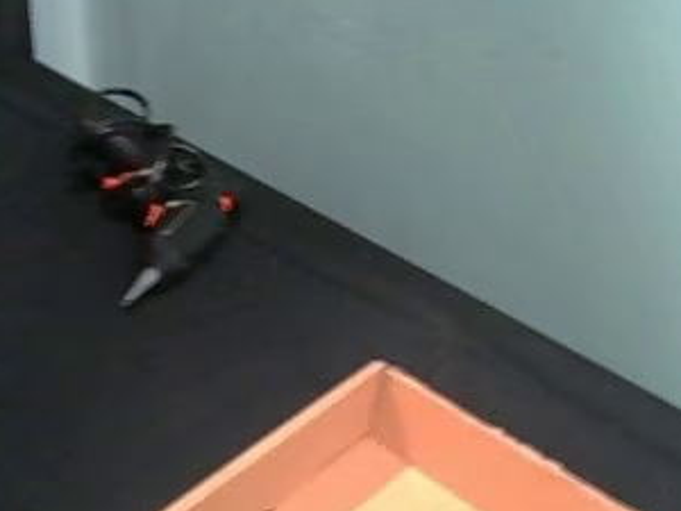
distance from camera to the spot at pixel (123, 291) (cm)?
The camera is 46 centimeters from the spot at pixel (123, 291).

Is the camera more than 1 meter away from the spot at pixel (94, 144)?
No

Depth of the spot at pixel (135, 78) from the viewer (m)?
Its depth is about 1.06 meters.

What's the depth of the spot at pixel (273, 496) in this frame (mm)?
The camera is 349 millimeters from the spot at pixel (273, 496).

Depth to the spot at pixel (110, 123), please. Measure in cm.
It's about 51 centimeters away.

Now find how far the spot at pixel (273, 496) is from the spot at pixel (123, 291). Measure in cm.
About 16 centimeters.

